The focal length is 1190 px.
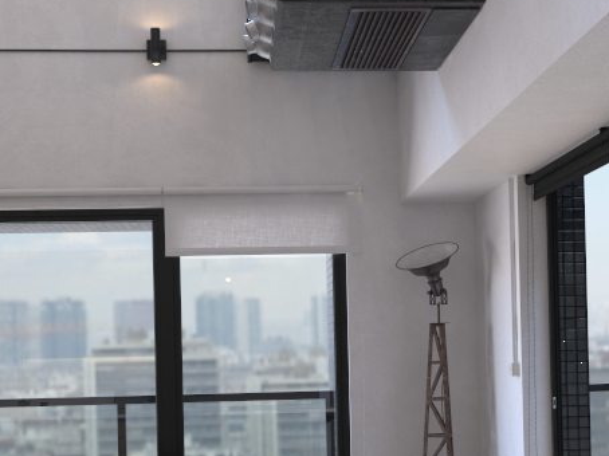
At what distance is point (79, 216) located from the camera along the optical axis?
6.33 metres

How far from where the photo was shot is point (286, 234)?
631 cm

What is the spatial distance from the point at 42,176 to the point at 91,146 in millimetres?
299

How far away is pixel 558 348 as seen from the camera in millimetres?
5338

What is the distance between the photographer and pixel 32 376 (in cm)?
625

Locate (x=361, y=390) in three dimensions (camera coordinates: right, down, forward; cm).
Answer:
(30, 86, 625)

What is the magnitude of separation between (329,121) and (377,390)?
1.45 metres

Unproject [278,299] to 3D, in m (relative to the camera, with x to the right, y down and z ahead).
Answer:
(-0.14, 0.39, 6.37)

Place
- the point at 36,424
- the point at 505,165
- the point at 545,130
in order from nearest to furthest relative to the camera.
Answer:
the point at 545,130, the point at 505,165, the point at 36,424

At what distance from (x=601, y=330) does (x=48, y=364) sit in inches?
1500

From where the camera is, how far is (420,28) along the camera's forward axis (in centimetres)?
449

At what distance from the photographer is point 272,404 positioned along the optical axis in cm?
630

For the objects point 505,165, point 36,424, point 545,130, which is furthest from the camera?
point 36,424

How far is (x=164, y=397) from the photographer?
246 inches

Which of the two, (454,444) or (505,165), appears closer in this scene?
(505,165)

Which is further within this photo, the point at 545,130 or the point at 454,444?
the point at 454,444

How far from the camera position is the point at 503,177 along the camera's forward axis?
18.0 feet

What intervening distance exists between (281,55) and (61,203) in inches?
74.3

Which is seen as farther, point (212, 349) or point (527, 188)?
point (212, 349)

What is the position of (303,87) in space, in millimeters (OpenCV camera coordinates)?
(-2, -737, 6407)

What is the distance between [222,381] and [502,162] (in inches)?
82.3

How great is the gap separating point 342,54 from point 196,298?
1.98 meters

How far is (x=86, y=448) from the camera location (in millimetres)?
6222
